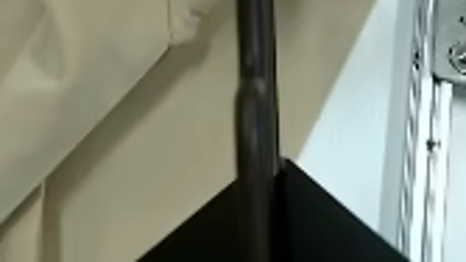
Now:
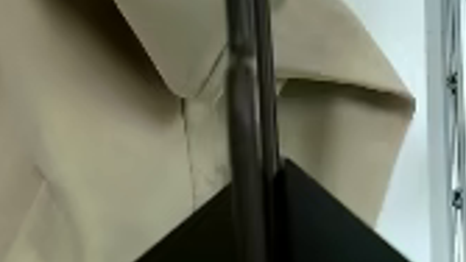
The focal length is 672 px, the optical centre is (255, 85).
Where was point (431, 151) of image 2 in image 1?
[397, 17]
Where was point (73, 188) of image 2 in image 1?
[64, 9]
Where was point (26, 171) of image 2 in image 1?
[33, 2]
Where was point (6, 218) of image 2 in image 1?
[16, 38]
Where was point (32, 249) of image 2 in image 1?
[30, 55]
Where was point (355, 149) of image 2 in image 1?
[324, 8]
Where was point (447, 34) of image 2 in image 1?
out of view
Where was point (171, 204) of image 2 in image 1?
[147, 33]
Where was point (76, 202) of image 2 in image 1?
[65, 19]
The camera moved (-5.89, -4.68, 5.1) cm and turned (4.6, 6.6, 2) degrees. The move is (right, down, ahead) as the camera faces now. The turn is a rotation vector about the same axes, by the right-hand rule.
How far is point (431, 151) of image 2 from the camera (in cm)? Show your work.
Match in image 1: (397, 17)
Lens distortion: small
With the camera's turn undone = (397, 17) rotated by (-4.6, -6.6, -2) degrees = (316, 68)
Disparity in x = 316 - 431 = -115 px
Pixels from centre = 316 - 255 = 61 px
Depth = (focal length · move right - pixels from centre · move ahead) / disparity = (672 · (-5.89) - 61 · 5.1) / (-115) = (-3958.08 - 311.1) / (-115) = -4269.18 / (-115) = 37.1 cm
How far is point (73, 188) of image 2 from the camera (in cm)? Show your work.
Match in image 1: (64, 9)
Lens distortion: small
With the camera's turn undone = (64, 9) rotated by (-4.6, -6.6, -2) degrees = (-23, 70)
Disparity in y = 70 - 188 = -118 px
Pixels from centre = 70 - 85 = -15 px
Depth = (focal length · move down - pixels from centre · move ahead) / disparity = (672 · (-4.68) - (-15) · 5.1) / (-118) = (-3144.96 - (-76.5)) / (-118) = -3068.46 / (-118) = 26.0 cm
